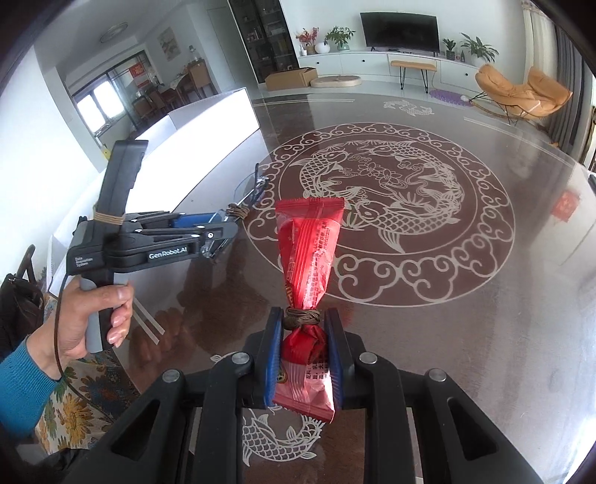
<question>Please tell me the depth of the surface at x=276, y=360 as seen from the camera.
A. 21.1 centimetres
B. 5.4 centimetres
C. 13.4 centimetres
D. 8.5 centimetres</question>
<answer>D. 8.5 centimetres</answer>
